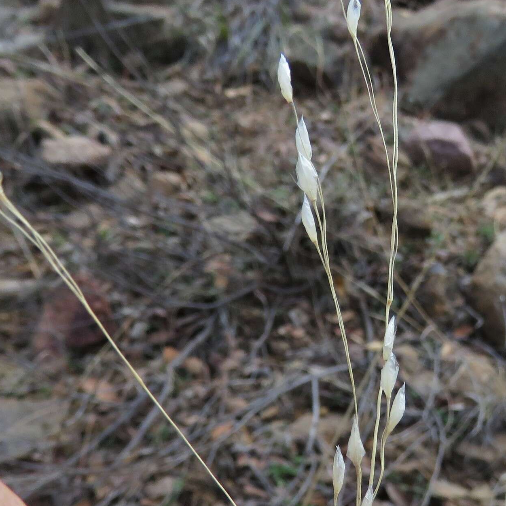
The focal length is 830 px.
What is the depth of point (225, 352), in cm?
91.9
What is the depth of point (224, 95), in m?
1.305
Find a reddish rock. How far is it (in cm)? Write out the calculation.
Location: (70, 321)
Endpoints: (37, 358), (103, 286)
Size in the image = sqrt((103 - 37)**2 + (358 - 286)**2) = 98 px
Actual size ~ 11.1 cm
Depth = focal length * actual size / size in the image = 830 * 11.1 / 98 = 94.0 cm
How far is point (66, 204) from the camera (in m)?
1.133
